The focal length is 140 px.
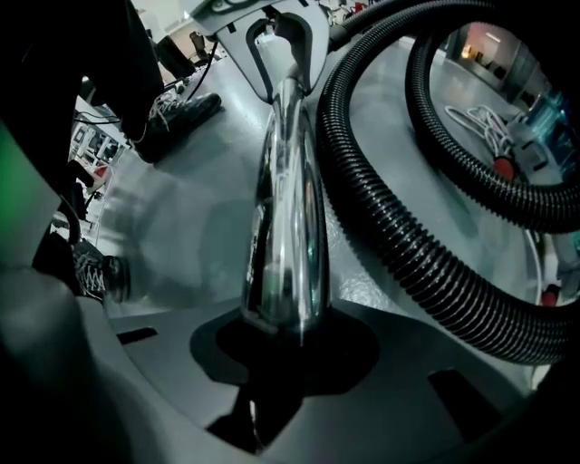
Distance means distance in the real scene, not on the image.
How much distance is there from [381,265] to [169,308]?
0.26m

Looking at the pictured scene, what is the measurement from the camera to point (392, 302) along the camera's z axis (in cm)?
10.0

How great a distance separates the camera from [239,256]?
0.14 metres

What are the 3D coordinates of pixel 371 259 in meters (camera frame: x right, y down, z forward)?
(0.076, 0.029, 0.111)

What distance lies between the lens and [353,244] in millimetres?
118

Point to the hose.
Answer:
(409, 244)

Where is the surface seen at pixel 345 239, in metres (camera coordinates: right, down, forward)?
(0.055, 0.011, 0.121)

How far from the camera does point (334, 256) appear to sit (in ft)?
0.39

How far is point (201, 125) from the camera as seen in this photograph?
0.26m

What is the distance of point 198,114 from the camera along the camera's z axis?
0.811 ft

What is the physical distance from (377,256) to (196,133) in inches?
16.12

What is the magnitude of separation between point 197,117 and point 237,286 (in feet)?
1.32

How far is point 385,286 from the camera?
0.10 meters

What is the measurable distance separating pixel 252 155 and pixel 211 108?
24.4 centimetres

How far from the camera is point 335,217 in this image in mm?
129

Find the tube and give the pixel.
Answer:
(285, 227)
